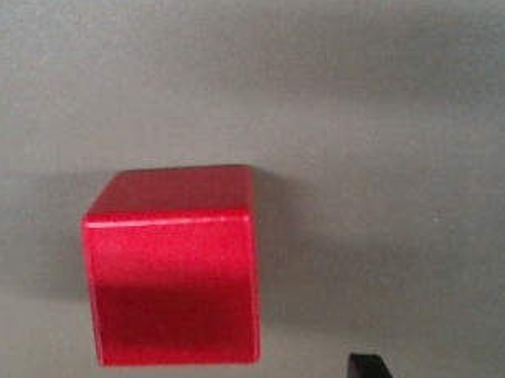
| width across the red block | 50mm |
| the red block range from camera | 189mm |
